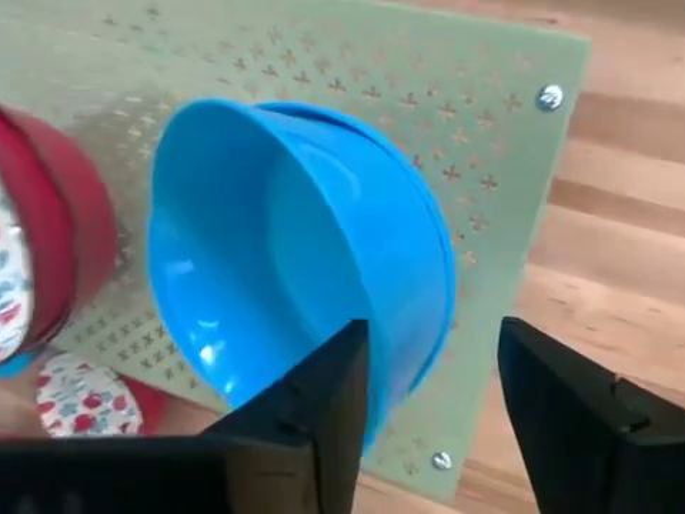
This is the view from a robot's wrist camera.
fingertips to the pale green rack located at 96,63:
15.7 cm to the left, then 6.6 cm up, then 14.6 cm forward
the solid blue mini bowl located at 298,237 left/right from fingers:
5.1 cm to the left
tool tip to the solid blue mini bowl located at 298,237 along axis:
8.7 cm
